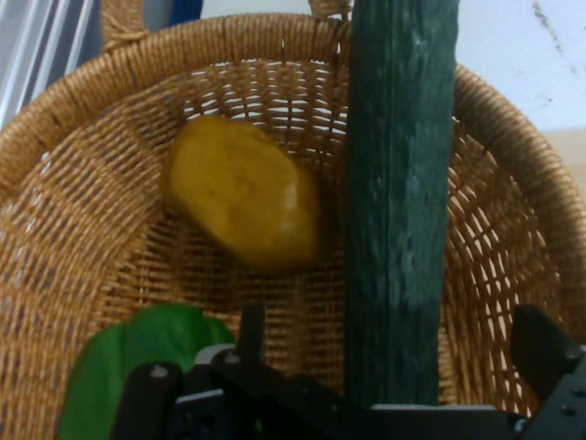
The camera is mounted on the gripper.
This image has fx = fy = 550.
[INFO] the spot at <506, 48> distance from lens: 0.348 meters
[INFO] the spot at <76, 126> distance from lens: 0.255 meters
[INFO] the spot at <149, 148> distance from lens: 0.275 meters
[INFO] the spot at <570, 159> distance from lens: 0.310 meters
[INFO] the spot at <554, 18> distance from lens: 0.352 meters
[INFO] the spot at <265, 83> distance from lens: 0.260 meters
